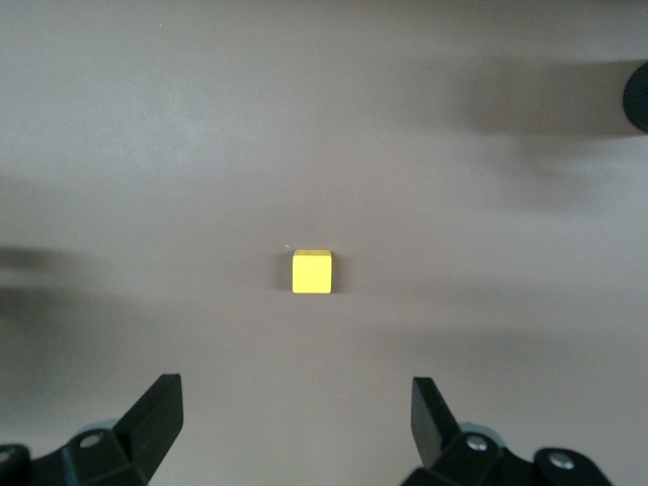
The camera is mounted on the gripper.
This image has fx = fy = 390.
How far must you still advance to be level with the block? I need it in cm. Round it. Around 34 cm forward.
